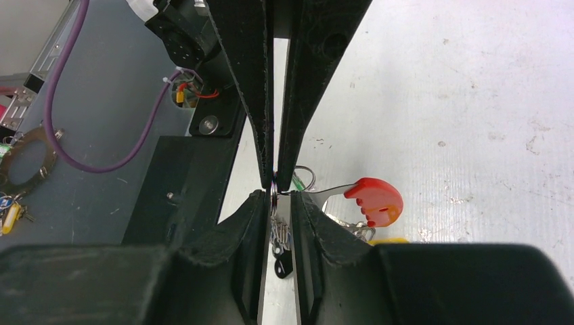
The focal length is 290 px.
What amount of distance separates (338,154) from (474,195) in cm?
13.9

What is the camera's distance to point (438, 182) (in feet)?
0.954

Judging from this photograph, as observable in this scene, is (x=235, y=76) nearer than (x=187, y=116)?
Yes

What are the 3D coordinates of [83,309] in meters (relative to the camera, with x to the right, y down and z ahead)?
(-0.020, 0.015, 0.029)

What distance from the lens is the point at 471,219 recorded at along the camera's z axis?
0.882 ft

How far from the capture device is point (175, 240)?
360mm

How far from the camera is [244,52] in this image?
0.099 metres

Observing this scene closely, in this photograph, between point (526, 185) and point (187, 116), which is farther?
point (187, 116)

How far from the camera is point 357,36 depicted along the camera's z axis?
0.396 m

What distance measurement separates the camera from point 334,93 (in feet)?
1.220

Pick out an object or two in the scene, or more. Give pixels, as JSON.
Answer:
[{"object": "keyring", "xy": [280, 234]}]

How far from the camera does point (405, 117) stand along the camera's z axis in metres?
0.328

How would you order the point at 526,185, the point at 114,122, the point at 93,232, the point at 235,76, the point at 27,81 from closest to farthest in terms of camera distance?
1. the point at 235,76
2. the point at 526,185
3. the point at 93,232
4. the point at 114,122
5. the point at 27,81

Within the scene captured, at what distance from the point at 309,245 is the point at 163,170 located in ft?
1.216

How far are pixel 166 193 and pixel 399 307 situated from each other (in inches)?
15.85

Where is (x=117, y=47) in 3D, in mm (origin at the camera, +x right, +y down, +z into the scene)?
(-332, -228, 577)

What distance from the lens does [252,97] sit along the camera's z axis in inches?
4.40
